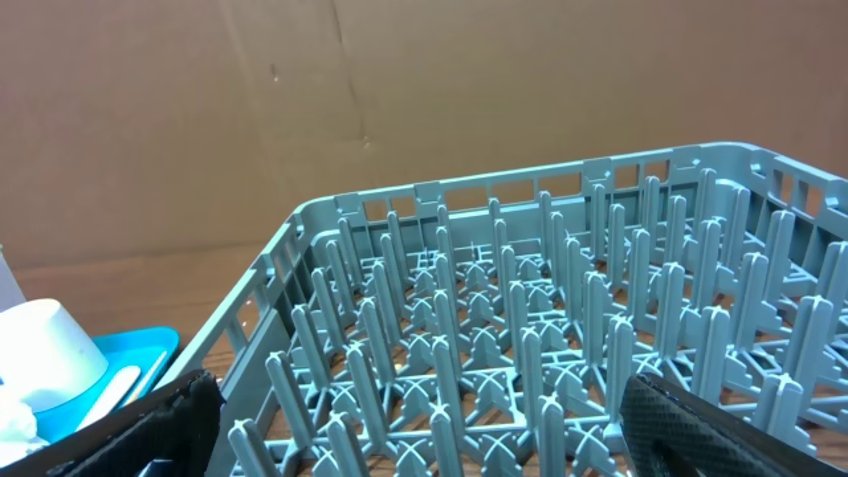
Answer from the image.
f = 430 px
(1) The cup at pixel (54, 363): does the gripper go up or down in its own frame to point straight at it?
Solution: Down
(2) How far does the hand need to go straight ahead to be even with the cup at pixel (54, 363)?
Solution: 22.7 cm
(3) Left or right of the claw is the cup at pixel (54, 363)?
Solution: Left
